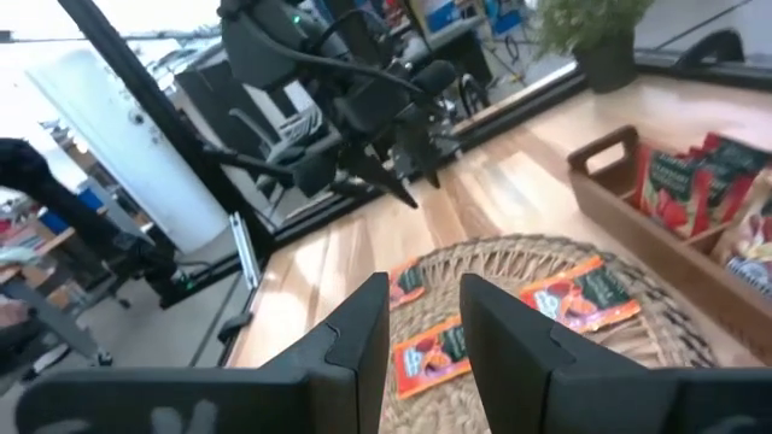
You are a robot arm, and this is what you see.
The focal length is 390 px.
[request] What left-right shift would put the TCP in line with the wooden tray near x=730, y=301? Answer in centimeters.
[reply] right: 18.4
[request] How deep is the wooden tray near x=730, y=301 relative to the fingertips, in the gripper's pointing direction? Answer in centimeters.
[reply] 9.6
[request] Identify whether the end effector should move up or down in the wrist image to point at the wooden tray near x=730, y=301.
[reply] down
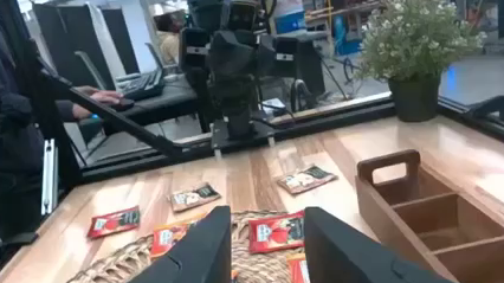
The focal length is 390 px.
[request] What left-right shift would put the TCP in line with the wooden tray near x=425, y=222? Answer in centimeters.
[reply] right: 17.9
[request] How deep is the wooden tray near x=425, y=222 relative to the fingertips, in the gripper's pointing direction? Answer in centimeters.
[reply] 23.4
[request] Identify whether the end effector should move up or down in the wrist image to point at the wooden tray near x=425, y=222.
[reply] down
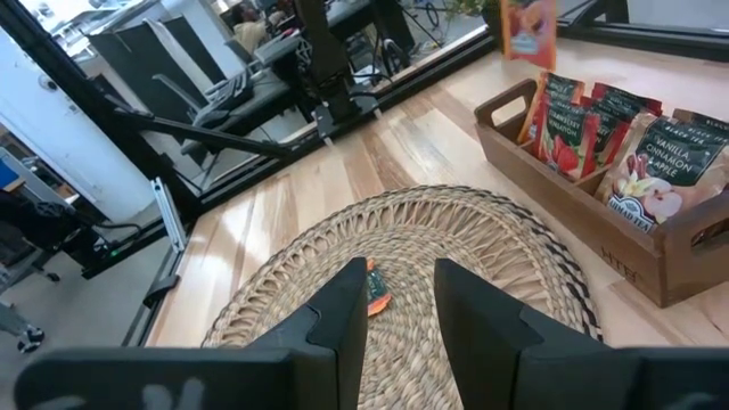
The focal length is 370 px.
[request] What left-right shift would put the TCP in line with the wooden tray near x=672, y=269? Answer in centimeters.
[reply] right: 15.5
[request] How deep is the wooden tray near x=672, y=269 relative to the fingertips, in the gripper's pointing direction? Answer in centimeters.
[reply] 7.9
